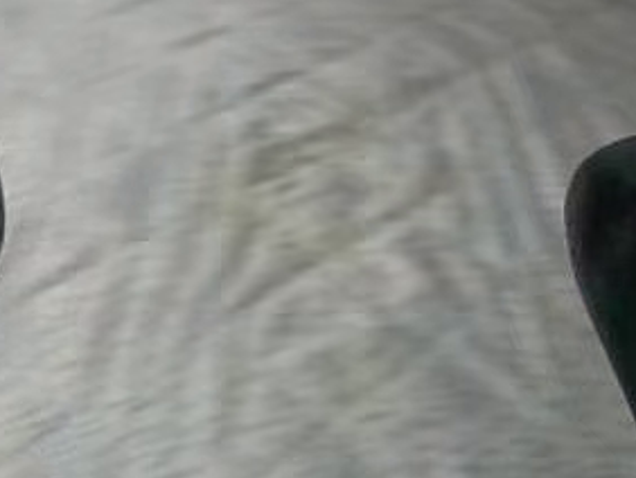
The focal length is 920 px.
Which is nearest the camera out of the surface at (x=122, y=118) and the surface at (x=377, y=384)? Going with the surface at (x=377, y=384).
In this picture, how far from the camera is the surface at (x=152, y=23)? 34.3 inches from the camera.
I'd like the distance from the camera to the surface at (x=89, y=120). Roughly 29.3 inches from the viewpoint.
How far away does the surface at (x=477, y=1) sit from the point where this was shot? Roughly 39.3 inches.
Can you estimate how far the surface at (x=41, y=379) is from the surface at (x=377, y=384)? It comes to 8.0 inches.
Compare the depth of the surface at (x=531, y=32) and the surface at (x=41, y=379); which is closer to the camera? The surface at (x=41, y=379) is in front.
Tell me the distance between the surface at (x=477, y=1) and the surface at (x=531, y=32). 3.0 inches
